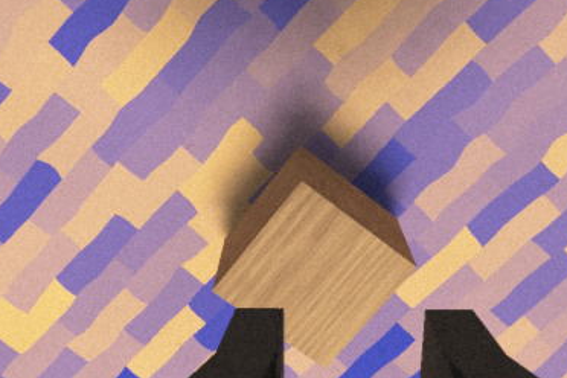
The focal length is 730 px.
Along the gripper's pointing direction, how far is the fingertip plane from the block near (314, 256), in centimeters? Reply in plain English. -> The fingertips would draw level with the block near (314, 256) after a forward move of 7 cm.
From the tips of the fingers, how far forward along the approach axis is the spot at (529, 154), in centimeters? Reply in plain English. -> The approach-axis offset between the TCP and the spot at (529, 154) is 11 cm.
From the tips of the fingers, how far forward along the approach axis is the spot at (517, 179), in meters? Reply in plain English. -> The spot at (517, 179) lies ahead of the gripper tips, along the gripper axis, by 0.11 m.
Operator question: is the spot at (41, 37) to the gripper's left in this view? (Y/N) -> Y
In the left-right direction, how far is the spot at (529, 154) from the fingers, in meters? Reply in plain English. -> The arm's lateral step to align the jaws with the spot at (529, 154) is 0.06 m right.
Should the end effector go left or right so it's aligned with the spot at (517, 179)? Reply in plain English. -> The side of the gripper that the spot at (517, 179) is on is the right.
